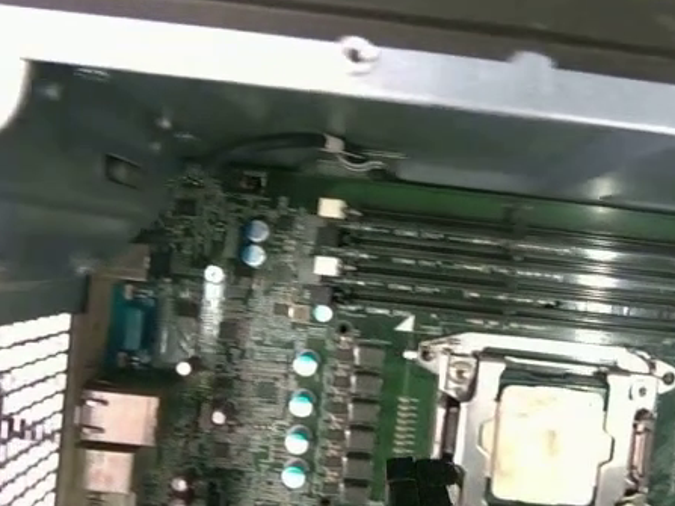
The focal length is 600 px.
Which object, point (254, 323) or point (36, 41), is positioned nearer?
point (36, 41)

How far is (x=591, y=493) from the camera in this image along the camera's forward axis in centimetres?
21.6

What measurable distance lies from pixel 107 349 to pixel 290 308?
0.065 m

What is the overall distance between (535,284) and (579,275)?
0.057ft

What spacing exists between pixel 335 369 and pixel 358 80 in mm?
164

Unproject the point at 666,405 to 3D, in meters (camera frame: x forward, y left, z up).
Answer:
(0.222, -0.127, -0.059)

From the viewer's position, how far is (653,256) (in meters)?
0.220

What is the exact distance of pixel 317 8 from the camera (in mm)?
77

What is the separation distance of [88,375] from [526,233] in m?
0.162

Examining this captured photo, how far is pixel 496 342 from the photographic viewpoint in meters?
0.222

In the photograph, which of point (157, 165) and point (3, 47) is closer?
point (3, 47)

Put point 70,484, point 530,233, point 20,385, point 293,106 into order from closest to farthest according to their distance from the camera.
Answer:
1. point 293,106
2. point 20,385
3. point 70,484
4. point 530,233

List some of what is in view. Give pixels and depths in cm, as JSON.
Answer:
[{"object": "cpu cover", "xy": [468, 437], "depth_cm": 21.9}]

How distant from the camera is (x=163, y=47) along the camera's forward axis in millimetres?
77

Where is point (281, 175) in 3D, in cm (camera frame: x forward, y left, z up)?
(22.7, 2.1, 2.9)

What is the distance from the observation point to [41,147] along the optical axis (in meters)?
0.110

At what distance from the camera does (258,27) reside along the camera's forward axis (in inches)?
3.02

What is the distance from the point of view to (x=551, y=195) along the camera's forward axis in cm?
21.1
